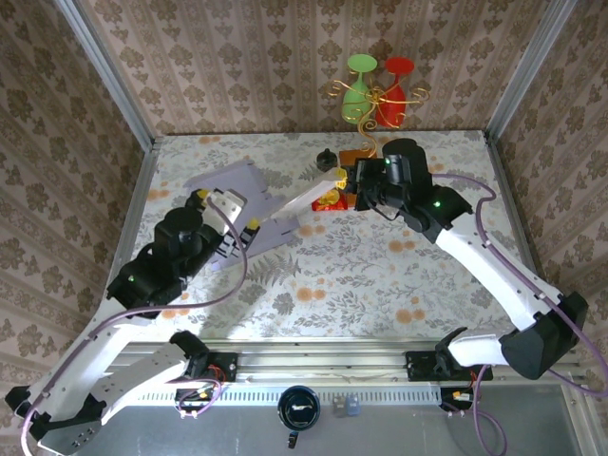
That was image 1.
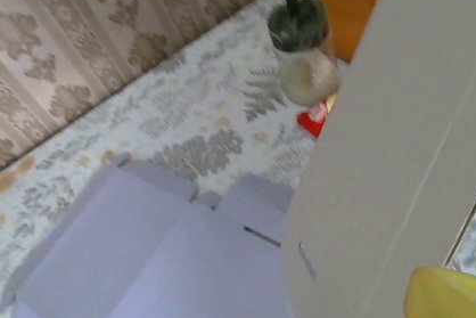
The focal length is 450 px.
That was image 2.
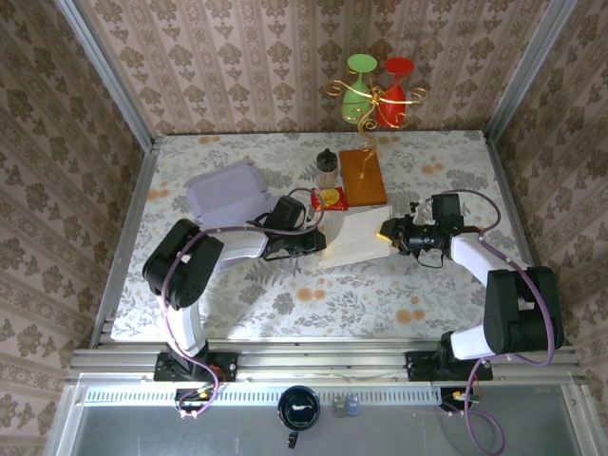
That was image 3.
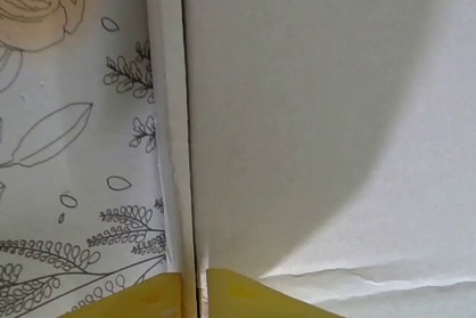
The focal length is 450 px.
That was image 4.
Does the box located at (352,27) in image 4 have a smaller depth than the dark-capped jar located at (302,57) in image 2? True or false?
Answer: true
